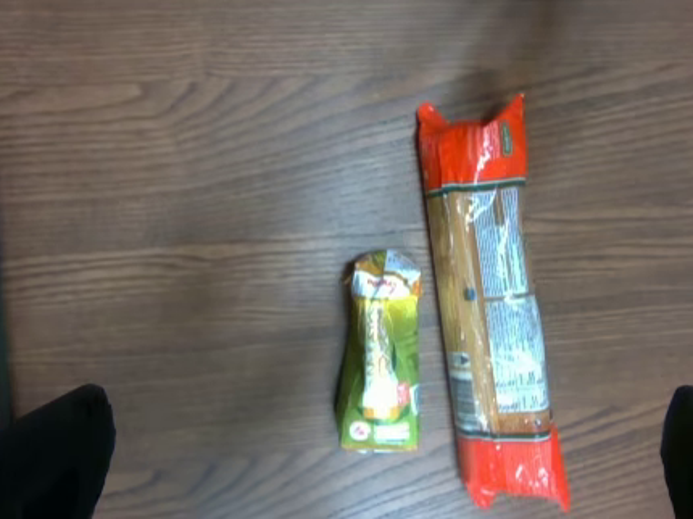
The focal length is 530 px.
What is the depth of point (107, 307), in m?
0.379
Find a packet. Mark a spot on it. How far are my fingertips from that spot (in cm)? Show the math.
Where the fingertips would meet: at (374, 415), depth ~ 9.5 cm
Packet: at (471, 150), depth ~ 37.1 cm
Forward = object depth - fingertip depth = 37.1 - 9.5 = 27.6 cm
Right of the fingertips ~ 6.6 cm
Down from the fingertips ~ -9.0 cm
Distance = sqrt(forward**2 + right**2 + down**2) = sqrt(27.6**2 + 6.6**2 + (-9.0)**2) = 29.8 cm
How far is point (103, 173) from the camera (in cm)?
38.1
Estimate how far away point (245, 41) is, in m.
0.399
